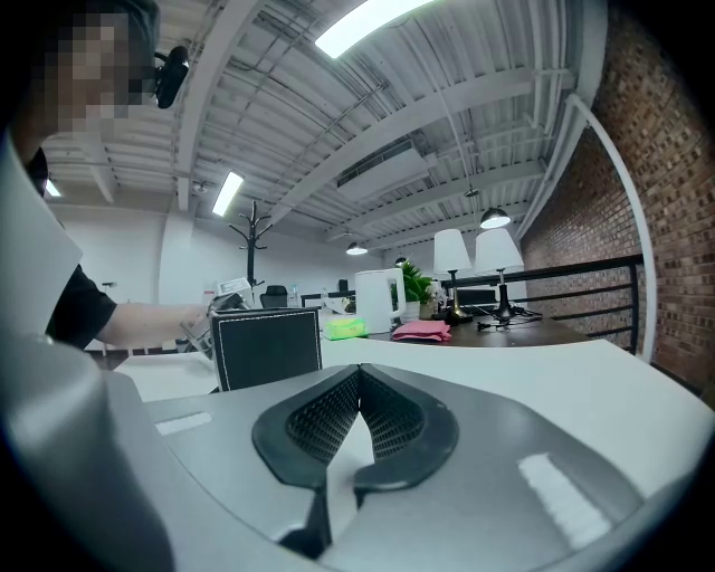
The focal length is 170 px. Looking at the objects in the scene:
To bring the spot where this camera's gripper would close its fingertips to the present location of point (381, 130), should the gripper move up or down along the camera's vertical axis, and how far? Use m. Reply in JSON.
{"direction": "up", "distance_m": 1.807}

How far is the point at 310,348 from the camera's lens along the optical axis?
226 mm

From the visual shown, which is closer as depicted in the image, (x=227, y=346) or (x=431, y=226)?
(x=227, y=346)

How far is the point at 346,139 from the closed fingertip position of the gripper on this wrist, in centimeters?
250.9

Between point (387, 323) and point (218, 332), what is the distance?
1.788 feet

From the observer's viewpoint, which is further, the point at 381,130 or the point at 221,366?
the point at 381,130

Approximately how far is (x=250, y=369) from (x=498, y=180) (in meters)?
3.806

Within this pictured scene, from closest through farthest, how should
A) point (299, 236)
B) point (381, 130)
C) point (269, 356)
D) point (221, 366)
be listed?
point (221, 366)
point (269, 356)
point (381, 130)
point (299, 236)

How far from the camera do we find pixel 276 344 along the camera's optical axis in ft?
0.608

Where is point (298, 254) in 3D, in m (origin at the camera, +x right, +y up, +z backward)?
(-1.478, 0.713, -3.983)

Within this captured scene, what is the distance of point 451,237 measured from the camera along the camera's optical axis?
0.674 meters

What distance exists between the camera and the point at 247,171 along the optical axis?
2.016m

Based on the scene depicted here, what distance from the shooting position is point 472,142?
5.561 ft

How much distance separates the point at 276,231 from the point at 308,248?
904 mm

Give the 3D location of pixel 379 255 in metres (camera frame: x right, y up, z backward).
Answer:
(0.666, 0.922, -5.504)

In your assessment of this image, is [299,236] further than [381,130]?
Yes

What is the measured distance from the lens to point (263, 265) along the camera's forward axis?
332.1 cm

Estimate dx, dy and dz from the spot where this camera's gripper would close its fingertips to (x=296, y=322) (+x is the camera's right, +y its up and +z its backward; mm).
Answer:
(-77, 0, -109)

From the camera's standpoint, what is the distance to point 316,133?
1.661m

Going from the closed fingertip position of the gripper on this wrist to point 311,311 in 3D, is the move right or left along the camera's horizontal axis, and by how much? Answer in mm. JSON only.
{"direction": "left", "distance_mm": 61}

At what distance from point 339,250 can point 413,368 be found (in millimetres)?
4801

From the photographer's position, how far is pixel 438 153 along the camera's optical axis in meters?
1.974

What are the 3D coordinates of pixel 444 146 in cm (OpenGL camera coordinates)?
(123.4, 198.2, -190.7)

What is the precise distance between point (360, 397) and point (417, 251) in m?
5.038

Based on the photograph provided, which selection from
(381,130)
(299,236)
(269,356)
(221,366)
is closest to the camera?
(221,366)

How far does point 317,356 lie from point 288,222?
4.259 meters

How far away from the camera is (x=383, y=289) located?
625 millimetres
